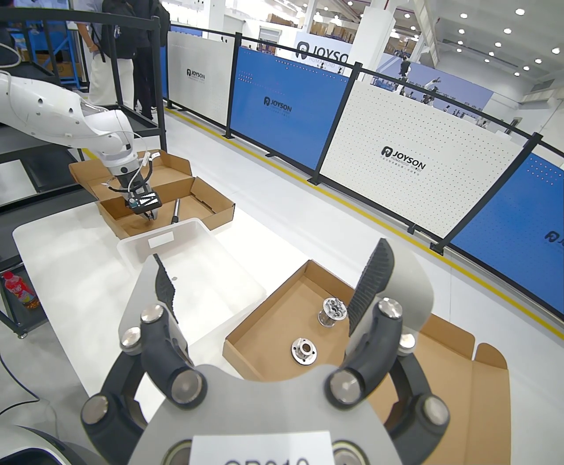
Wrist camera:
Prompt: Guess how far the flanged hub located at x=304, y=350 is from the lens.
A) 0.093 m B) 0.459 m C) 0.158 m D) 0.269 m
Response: B) 0.459 m

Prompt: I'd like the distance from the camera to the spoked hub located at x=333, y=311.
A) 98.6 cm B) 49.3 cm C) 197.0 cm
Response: B) 49.3 cm

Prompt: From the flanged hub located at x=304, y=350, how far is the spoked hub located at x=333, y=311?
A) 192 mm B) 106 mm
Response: B) 106 mm

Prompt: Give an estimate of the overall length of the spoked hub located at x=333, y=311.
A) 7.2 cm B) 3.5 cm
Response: A) 7.2 cm

